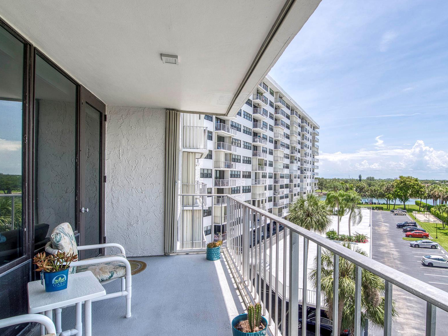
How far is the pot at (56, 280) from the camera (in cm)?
192.3
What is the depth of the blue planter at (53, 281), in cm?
192.3
